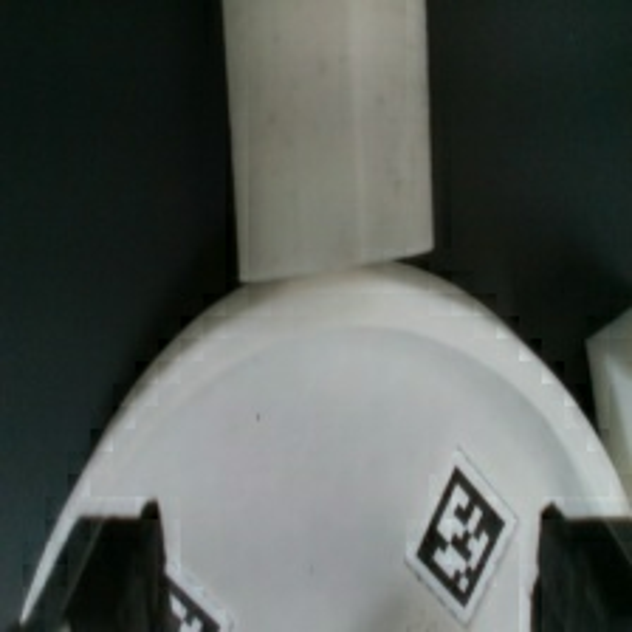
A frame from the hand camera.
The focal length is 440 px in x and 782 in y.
Input: How much is the distance from the surface at [7, 568] to the surface at [83, 210]?
[a] 65 mm
[b] 46 mm
Output: a
Input: the depth at the surface at [7, 568]?
[a] 73 mm
[b] 129 mm
Output: b
Input: How distant is the surface at [610, 260] from the surface at [565, 170]?
Output: 22 mm.
